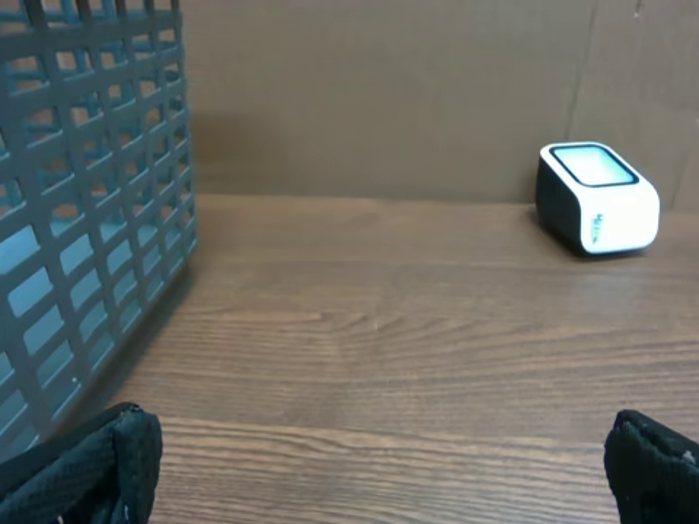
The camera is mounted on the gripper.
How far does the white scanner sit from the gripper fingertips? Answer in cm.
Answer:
43.3 cm
